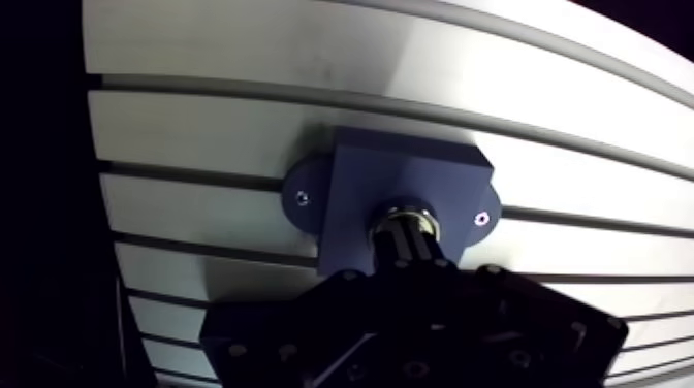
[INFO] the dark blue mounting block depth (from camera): 18.1 cm
